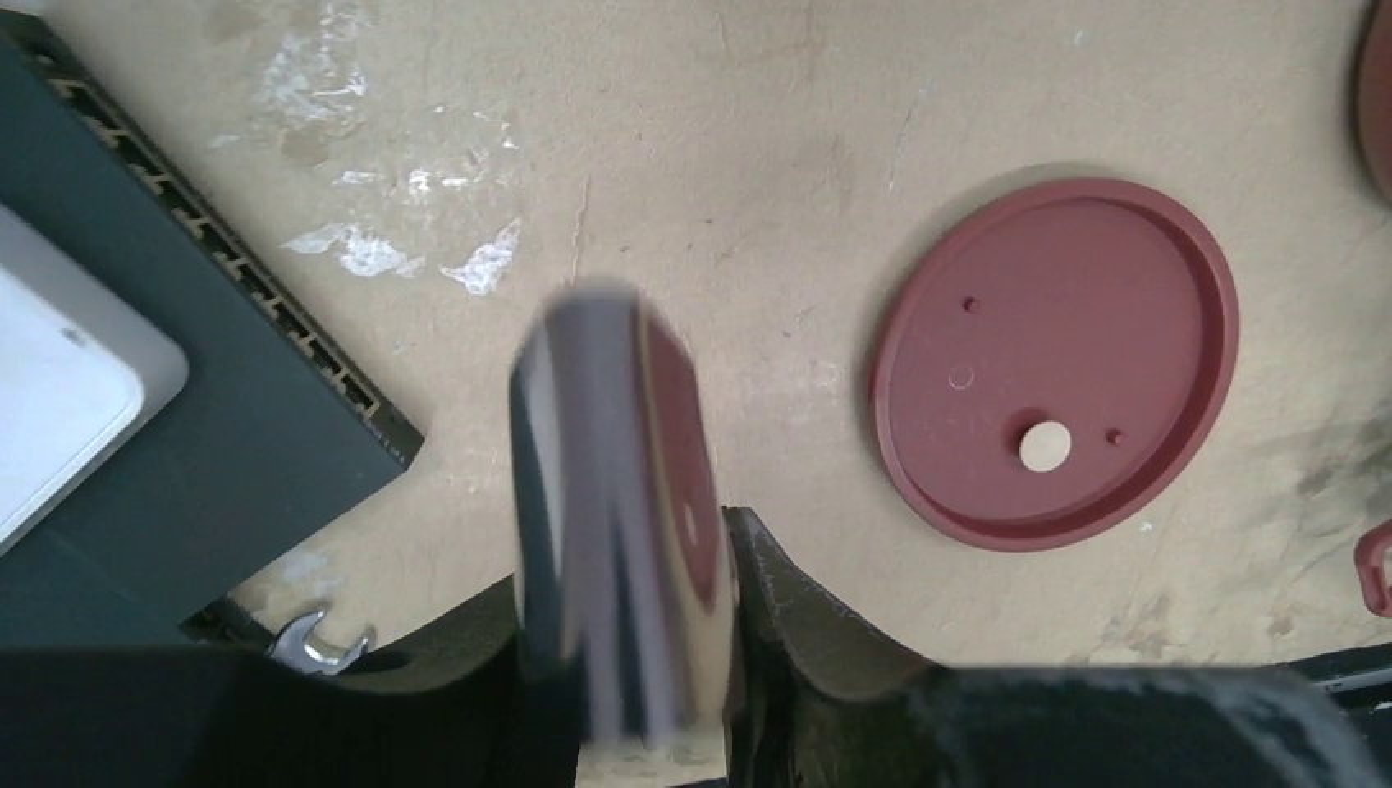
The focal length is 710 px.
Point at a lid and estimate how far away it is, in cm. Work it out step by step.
Location: (1056, 353)
Edges: (910, 505), (1196, 219)
Apparent size = √((1196 − 910)² + (505 − 219)²) = 404 px
Real size ≈ 14.6 cm
Distance = focal length × real size ÷ apparent size = 710 × 14.6 ÷ 404 = 25.7 cm
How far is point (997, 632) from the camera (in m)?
0.321
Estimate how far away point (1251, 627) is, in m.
0.341
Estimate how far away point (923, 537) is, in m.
0.297
